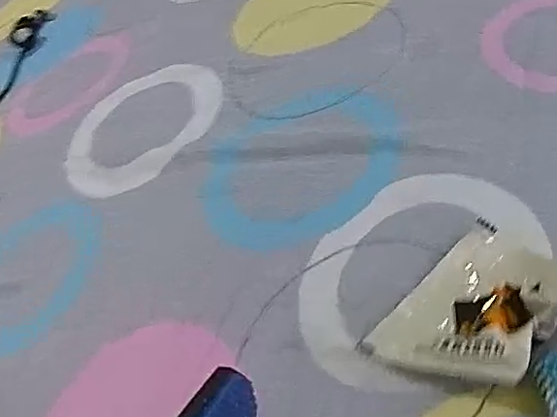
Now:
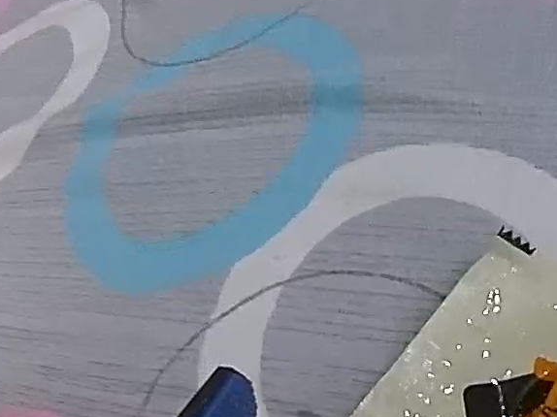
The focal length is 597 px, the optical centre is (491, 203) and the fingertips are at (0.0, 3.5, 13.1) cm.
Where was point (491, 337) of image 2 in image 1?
[470, 276]
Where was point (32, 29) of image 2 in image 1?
[155, 82]
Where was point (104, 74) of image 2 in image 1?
[222, 120]
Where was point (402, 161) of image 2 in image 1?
[424, 182]
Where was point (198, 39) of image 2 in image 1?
[291, 103]
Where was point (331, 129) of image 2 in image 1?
[382, 163]
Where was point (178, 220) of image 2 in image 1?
[284, 211]
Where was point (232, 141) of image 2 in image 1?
[319, 168]
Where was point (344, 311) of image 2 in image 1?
[388, 261]
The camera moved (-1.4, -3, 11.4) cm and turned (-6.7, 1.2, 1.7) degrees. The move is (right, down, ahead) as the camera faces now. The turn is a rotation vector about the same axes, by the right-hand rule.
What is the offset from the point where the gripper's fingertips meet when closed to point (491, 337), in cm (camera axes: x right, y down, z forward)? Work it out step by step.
In image 1: (470, 276)
Lens distortion: small
Without the rotation = (470, 276) rotated by (6.7, -1.2, -1.7) degrees = (459, 207)
Shift in y = 207 - 337 = -130 px
Pixels from centre = 207 - 203 = 4 px
Depth = (focal length * move down - pixels from centre * move ahead) / shift = (597 * (-3) - 4 * 11.4) / (-130) = (-1791 - 45.6) / (-130) = -1836.6 / (-130) = 14.1 cm
Right of the camera = (x - centre x) * depth / focal length = (491 - 491) * 14.1 / 597 = 0.0 cm
Down from the camera = (y - centre y) * depth / focal length = (337 - 203) * 14.1 / 597 = 3.2 cm
Offset = (right, down, depth) - fingertips = (0.0, 3.2, 14.1) - (0.0, 3.5, 13.1) = (0.0, -0.3, 1.0) cm
Between the fingers? maybe
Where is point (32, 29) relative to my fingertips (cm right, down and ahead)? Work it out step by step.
In image 1: (155, 82)
Lens distortion: too large to triangulate
Depth by eye ~ 21.2 cm
Right of the camera ~ -21.7 cm
Down from the camera ~ -8.3 cm
Offset = (right, down, depth) - fingertips = (-21.7, -8.3, 21.2) - (0.0, 3.5, 13.1) = (-21.7, -11.8, 8.1) cm
Between the fingers? no
